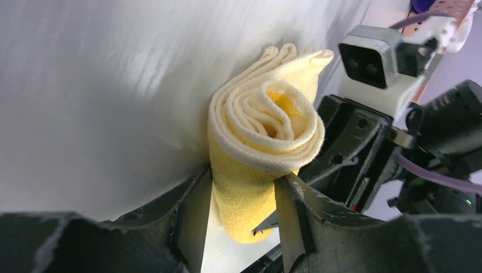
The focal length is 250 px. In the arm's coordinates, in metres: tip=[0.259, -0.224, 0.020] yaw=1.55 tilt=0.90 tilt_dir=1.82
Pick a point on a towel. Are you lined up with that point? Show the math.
Towel: pixel (266, 128)
Where the gripper would land if lowered vertically: (220, 155)
Gap right in the image ≈ 0.003 m
Gap up in the image ≈ 0.035 m
Image right, in the arm's axes = (cos(yaw), sin(yaw)) = (cos(1.55), sin(1.55)) = (0.021, 1.000)
Image up, in the arm's axes = (-sin(yaw), cos(yaw)) = (-1.000, 0.021)
Move = gap right × image right + gap up × image up = 0.003 × (0.021, 1.000) + 0.035 × (-1.000, 0.021) = (-0.035, 0.004) m
New position = tip + move = (0.259, -0.224) + (-0.035, 0.004) = (0.224, -0.220) m
Length of the move = √((-0.035)² + 0.004²) = 0.035 m
Lined up (within 0.02 m)? 0.035 ≥ 0.02, so no
